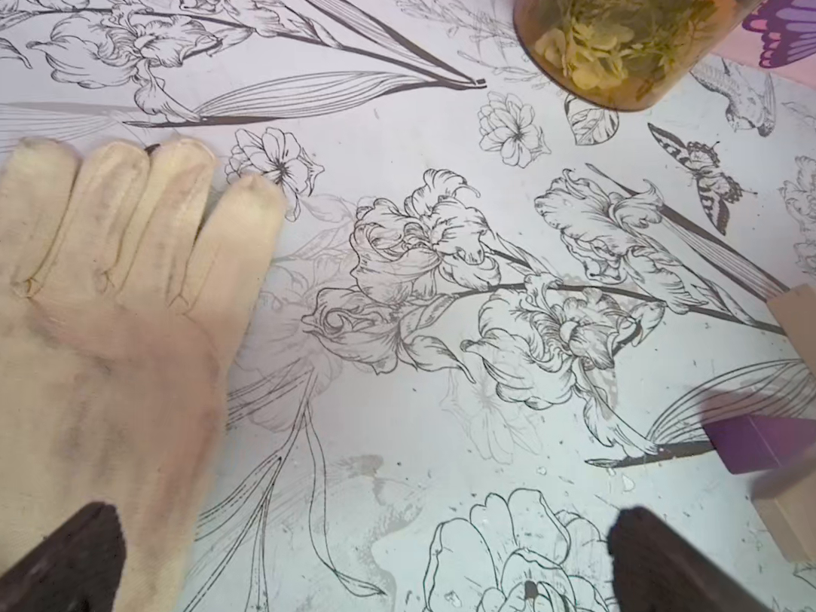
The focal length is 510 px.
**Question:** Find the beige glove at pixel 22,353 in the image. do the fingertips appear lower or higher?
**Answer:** lower

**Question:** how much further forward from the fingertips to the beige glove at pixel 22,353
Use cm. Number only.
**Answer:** 10.9

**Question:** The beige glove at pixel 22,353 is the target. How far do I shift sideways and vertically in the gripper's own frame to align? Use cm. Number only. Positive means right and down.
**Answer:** (-14.4, 4.4)

